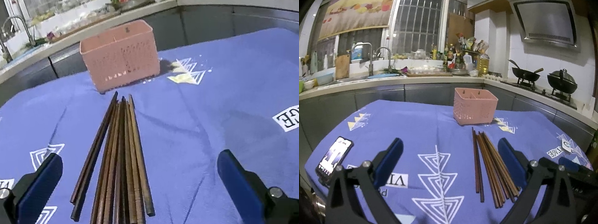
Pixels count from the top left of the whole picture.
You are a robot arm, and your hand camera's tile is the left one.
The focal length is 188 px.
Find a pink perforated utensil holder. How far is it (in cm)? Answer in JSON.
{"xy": [121, 59], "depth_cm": 39.5}
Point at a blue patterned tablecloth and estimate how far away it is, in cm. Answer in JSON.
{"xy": [229, 92], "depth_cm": 30.0}
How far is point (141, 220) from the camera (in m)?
0.169
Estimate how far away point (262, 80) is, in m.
0.295
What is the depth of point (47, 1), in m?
1.261
